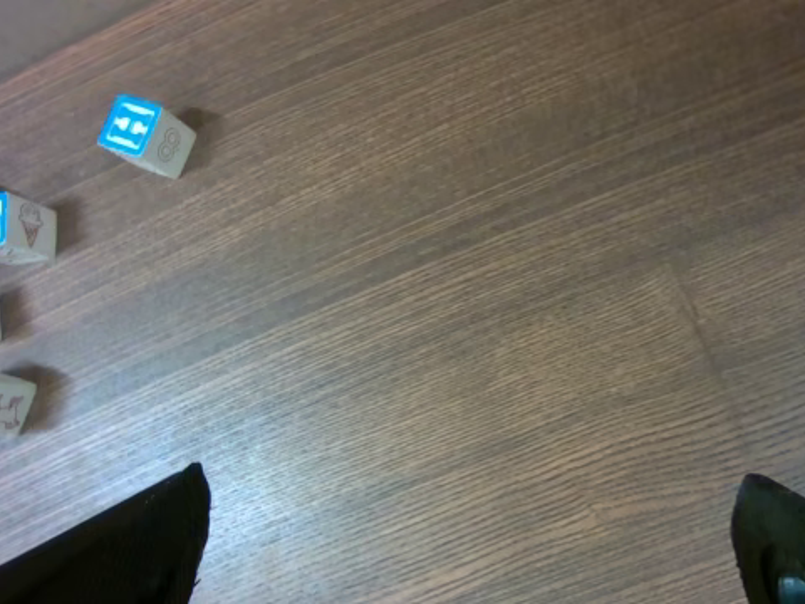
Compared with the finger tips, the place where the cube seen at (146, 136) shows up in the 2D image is higher.
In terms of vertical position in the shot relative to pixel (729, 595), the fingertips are further up.
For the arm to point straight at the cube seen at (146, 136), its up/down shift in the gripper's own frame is 0.031 m up.
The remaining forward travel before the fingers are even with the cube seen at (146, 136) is 0.223 m.
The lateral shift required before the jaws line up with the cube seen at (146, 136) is 0.173 m to the left.
